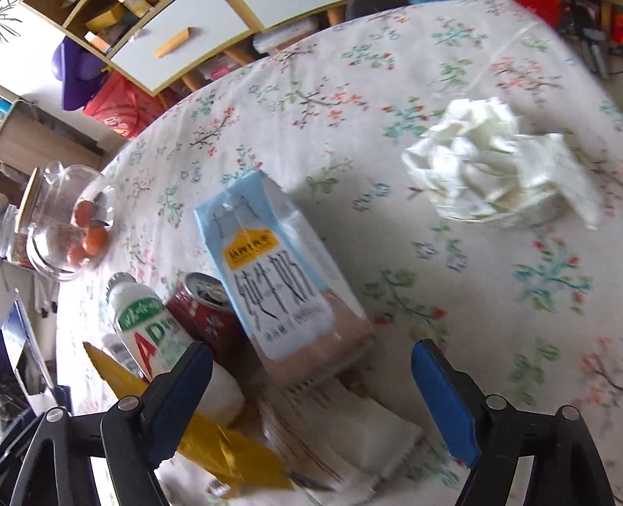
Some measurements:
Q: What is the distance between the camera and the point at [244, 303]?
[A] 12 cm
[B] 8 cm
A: [A]
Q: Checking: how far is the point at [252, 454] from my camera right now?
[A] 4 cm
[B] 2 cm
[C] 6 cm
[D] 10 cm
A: [D]
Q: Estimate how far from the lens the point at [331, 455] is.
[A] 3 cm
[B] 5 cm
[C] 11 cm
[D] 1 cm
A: [C]
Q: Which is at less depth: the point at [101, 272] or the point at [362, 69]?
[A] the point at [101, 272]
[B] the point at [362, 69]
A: [B]
